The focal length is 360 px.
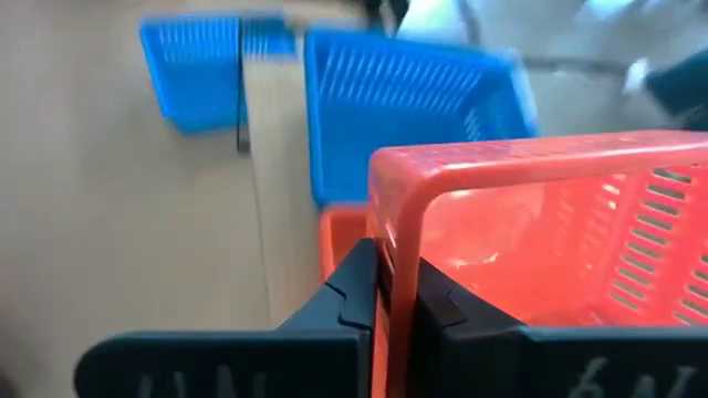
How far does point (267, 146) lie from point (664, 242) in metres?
0.224

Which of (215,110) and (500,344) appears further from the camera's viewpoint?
(215,110)

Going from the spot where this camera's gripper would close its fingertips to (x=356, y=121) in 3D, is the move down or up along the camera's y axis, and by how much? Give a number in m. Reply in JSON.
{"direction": "up", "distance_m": 0.076}

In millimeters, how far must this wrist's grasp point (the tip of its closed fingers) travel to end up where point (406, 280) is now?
37

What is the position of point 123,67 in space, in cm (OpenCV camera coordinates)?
(-24.4, -14.0, 37.8)

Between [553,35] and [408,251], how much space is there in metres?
2.218

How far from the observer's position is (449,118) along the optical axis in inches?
11.14

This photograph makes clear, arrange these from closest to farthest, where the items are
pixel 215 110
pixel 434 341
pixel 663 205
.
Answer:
pixel 434 341 < pixel 663 205 < pixel 215 110

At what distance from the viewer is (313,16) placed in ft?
1.584

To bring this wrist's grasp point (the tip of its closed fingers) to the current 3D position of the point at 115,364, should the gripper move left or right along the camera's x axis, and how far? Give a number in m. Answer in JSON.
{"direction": "left", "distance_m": 0.033}

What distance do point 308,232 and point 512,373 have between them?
202 mm

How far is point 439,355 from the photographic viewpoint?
6.1cm

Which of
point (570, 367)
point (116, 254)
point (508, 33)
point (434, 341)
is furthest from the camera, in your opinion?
point (508, 33)

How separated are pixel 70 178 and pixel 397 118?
301 millimetres

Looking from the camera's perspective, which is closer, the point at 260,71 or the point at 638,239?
the point at 638,239

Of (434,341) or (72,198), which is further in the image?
(72,198)

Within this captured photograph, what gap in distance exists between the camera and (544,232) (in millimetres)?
150

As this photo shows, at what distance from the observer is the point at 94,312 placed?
0.982ft

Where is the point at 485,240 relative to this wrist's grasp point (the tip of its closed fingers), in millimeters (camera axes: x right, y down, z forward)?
(43, -2, 36)

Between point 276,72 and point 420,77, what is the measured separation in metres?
0.108

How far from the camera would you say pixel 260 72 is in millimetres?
268

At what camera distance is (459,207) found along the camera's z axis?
138mm

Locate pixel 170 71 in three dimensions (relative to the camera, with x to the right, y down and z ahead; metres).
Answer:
(-0.199, -0.141, 0.391)

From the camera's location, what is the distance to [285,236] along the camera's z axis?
23.4 centimetres

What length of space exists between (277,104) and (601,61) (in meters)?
2.227

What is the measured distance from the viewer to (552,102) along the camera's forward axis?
1.664 meters

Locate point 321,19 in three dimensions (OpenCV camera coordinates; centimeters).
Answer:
(-4.4, -24.5, 48.5)
